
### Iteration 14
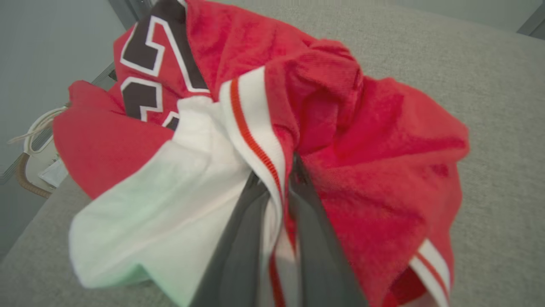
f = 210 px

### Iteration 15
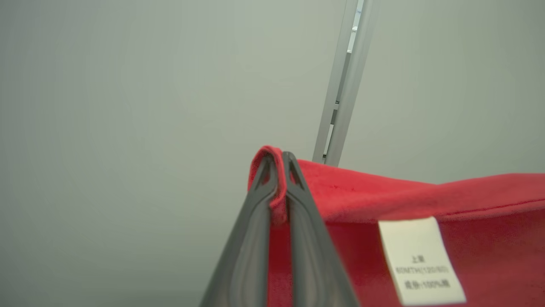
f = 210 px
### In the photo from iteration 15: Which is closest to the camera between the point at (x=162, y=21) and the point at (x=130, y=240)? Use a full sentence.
Looking at the point at (x=162, y=21) and the point at (x=130, y=240), what sits nearer the lens is the point at (x=162, y=21).

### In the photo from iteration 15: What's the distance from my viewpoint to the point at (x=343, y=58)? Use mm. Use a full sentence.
From the lens, the point at (x=343, y=58) is about 438 mm away.

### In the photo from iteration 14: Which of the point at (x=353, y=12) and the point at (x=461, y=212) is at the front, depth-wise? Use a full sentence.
Between the point at (x=353, y=12) and the point at (x=461, y=212), the one more in the foreground is the point at (x=461, y=212).

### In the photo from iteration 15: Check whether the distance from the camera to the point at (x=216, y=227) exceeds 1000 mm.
No

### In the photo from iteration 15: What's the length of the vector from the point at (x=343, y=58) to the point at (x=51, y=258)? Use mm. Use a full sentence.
The distance from the point at (x=343, y=58) to the point at (x=51, y=258) is 864 mm.

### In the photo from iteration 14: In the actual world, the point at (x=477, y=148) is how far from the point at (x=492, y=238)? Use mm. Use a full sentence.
The distance separating the point at (x=477, y=148) and the point at (x=492, y=238) is roughly 56 mm.

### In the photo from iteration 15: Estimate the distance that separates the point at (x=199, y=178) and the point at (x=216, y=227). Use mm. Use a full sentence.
The distance separating the point at (x=199, y=178) and the point at (x=216, y=227) is roughly 143 mm.

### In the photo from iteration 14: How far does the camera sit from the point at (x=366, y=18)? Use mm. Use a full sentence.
The range from the camera to the point at (x=366, y=18) is 222 mm.

